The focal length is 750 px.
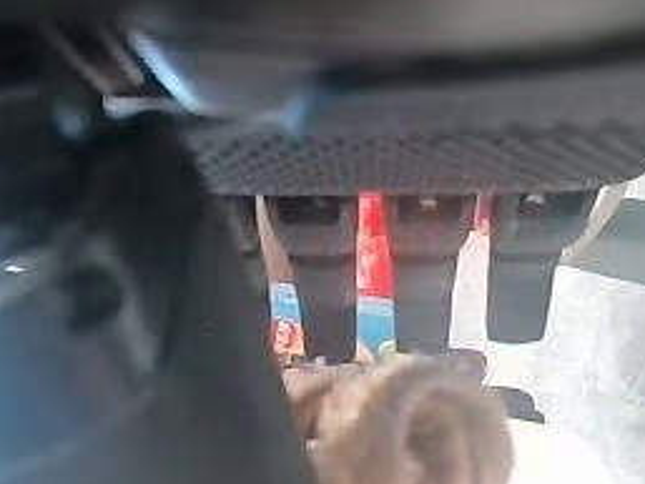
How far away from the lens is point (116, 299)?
0.053 meters

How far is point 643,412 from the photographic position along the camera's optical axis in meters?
0.856

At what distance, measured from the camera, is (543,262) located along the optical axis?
0.386 feet

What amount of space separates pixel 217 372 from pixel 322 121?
21 millimetres

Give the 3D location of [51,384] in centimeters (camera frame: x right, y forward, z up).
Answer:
(-1.9, 5.2, -1.0)

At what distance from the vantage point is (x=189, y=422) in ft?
0.186

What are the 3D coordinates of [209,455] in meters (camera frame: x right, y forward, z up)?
(-0.009, 0.058, -0.017)

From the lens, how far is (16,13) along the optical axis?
53 mm

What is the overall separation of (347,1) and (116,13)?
0.048 feet

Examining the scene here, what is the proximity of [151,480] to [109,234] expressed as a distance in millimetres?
18

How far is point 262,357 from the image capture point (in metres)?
0.064

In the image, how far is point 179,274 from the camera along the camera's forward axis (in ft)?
0.185

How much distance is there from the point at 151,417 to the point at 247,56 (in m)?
0.026

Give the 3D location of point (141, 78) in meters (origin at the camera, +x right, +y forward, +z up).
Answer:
(-0.013, 0.057, 0.011)

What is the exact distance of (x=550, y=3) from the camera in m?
0.051

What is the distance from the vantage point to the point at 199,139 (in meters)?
0.064
